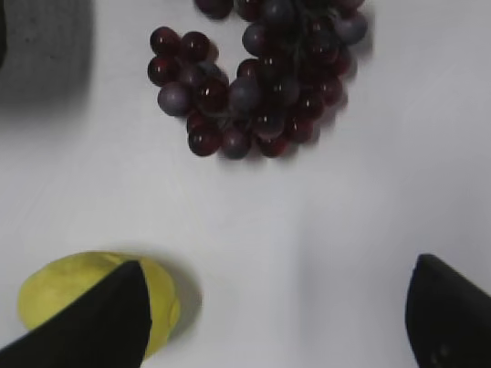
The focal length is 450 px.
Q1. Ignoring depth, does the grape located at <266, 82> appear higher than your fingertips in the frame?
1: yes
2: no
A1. 1

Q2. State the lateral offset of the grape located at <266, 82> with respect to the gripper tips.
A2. Left 0.005 m.

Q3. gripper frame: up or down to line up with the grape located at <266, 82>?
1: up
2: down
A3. 1

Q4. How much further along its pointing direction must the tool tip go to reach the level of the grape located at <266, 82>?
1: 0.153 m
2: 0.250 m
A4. 1

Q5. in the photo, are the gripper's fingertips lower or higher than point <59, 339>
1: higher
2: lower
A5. 1

